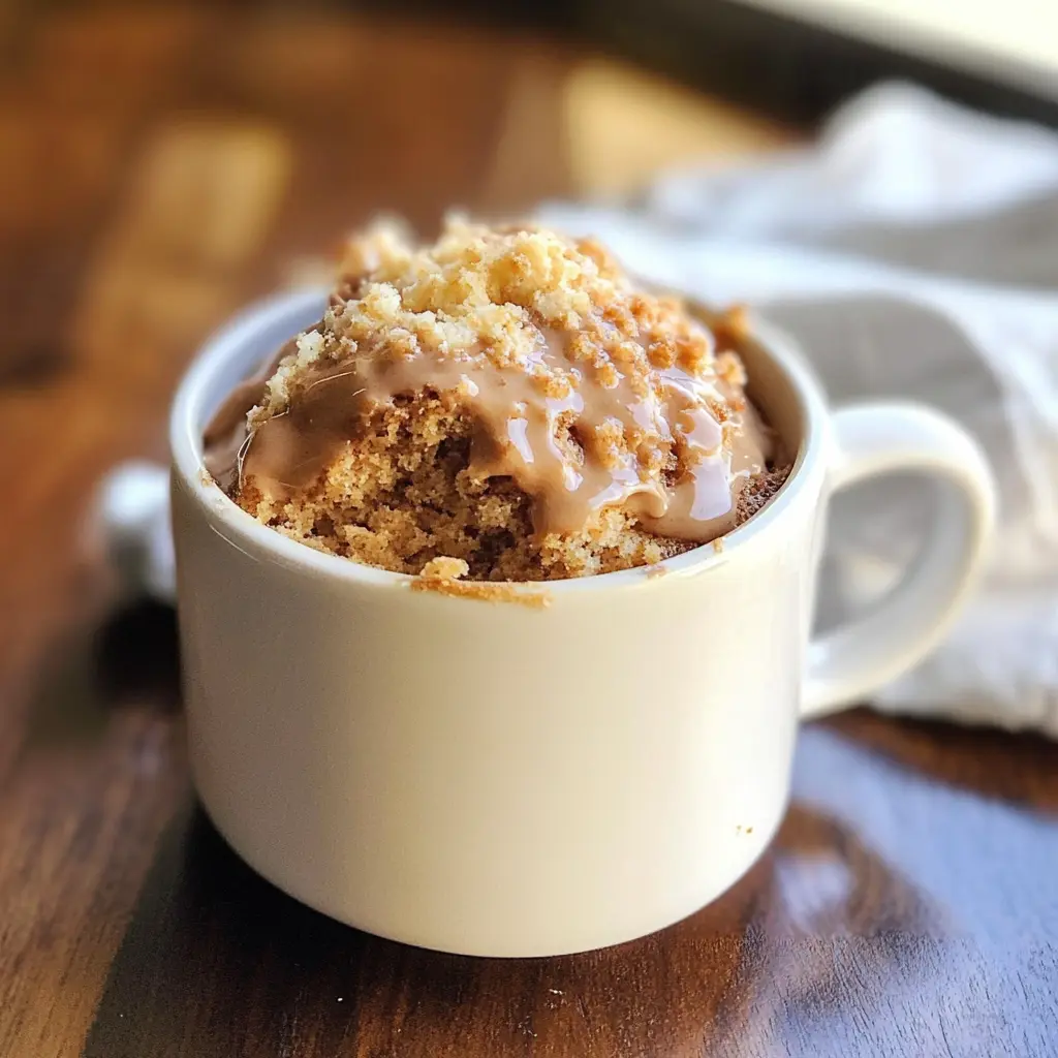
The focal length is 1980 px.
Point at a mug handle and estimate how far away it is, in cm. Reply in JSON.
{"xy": [932, 569], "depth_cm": 30.9}
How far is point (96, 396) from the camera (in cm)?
40.3
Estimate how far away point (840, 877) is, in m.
0.29
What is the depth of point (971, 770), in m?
0.32
